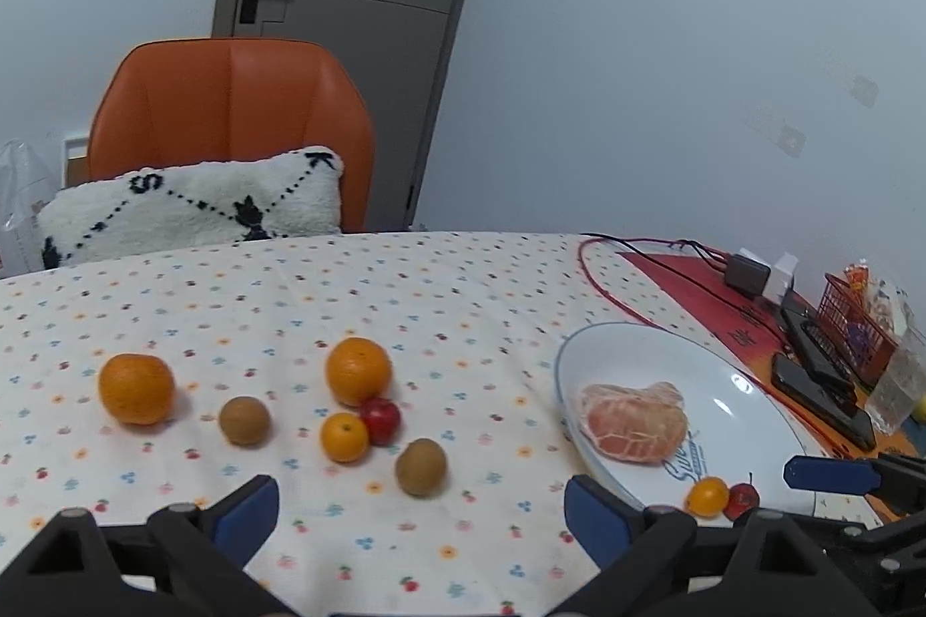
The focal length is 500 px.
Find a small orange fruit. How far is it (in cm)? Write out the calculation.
Position in the image: (345, 437)
Edge pixels: (338, 412), (349, 463)
Size in the image = √((349 - 338)² + (463 - 412)²) = 52 px
Real size ≈ 2.7 cm
Depth = focal length · real size / size in the image = 500 · 2.7 / 52 = 26.0 cm
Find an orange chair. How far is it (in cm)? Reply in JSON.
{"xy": [230, 125], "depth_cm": 72.6}
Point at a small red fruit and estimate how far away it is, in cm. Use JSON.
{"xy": [742, 499], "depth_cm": 25.3}
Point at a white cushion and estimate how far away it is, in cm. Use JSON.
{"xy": [197, 206], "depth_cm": 62.6}
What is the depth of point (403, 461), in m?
0.240
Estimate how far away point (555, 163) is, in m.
1.305
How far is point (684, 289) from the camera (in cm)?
56.1
